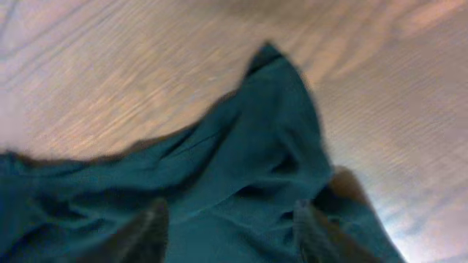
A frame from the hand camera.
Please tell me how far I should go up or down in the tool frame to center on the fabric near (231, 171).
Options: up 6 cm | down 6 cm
down 6 cm
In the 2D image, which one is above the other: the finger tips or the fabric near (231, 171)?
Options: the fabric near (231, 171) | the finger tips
the fabric near (231, 171)
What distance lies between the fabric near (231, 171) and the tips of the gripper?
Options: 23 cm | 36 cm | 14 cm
14 cm
